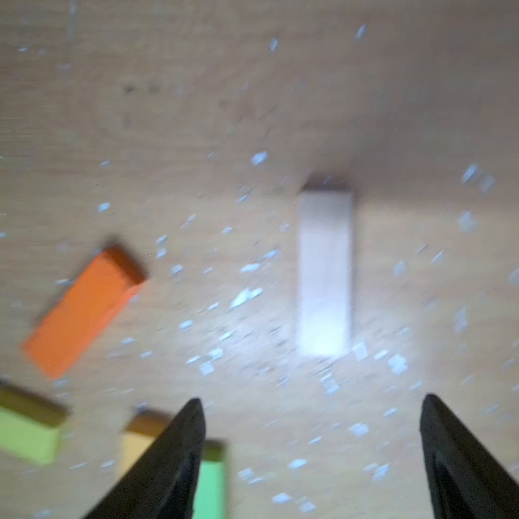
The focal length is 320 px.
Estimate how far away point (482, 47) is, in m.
0.16
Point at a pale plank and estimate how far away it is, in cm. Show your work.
Pixel: (325, 266)
Endpoints: (297, 265), (353, 266)
Span in the image = √((353 - 297)² + (266 - 265)²) = 56 px
Physical span ≈ 3.3 cm
Depth = focal length × physical span / span in the image = 320 × 3.3 / 56 = 18.9 cm
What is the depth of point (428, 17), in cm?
16.3
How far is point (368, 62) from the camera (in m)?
0.17
